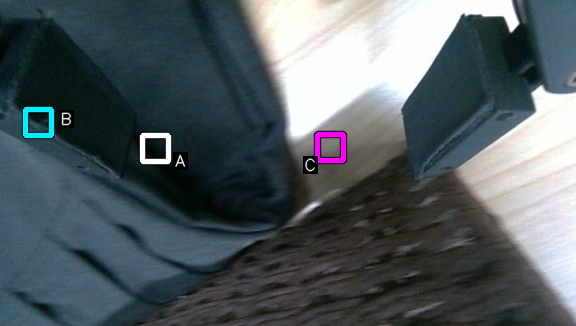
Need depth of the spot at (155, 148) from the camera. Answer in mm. 148
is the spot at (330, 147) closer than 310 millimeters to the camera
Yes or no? yes
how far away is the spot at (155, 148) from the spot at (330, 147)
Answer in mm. 88
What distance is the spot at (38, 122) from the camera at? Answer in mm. 61
